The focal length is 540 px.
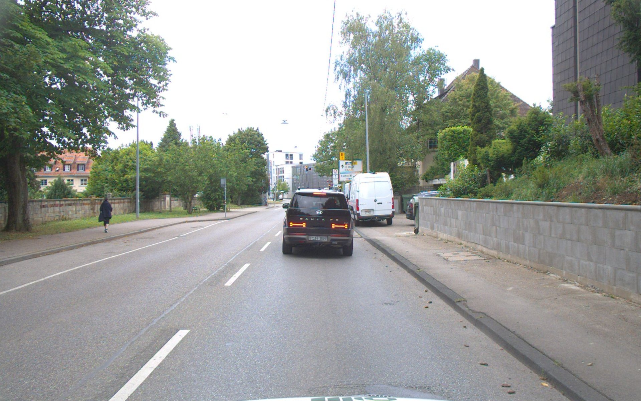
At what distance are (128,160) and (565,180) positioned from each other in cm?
4567

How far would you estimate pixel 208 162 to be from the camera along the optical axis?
154 feet

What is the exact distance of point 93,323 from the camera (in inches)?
258

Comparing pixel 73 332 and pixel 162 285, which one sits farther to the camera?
pixel 162 285

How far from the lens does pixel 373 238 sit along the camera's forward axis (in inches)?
777

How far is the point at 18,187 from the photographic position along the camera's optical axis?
23.6 metres

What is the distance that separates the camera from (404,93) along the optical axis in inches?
1702

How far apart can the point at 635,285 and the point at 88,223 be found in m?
28.8

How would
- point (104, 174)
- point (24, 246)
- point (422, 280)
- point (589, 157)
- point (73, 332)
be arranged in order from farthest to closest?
point (104, 174) > point (24, 246) > point (589, 157) > point (422, 280) > point (73, 332)

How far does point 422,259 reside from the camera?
12180mm

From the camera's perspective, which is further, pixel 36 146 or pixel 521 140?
pixel 36 146

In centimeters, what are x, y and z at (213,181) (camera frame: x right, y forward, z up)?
(-1148, 5497, 156)

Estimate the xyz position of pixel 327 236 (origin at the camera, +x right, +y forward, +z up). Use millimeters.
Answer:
(41, 13371, -921)

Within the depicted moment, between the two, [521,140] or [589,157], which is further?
[521,140]

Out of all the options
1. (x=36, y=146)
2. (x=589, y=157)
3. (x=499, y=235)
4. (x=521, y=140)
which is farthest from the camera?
(x=36, y=146)

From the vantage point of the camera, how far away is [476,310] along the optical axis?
22.9 feet

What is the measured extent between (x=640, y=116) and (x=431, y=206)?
877 cm

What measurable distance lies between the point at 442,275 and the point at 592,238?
2.66 meters

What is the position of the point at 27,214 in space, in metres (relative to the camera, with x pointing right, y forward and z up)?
(-13.17, 23.77, -0.72)

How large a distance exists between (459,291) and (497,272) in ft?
5.97

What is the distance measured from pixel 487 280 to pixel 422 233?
11254mm

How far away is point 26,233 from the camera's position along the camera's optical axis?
23606mm

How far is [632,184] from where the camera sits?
10411 millimetres
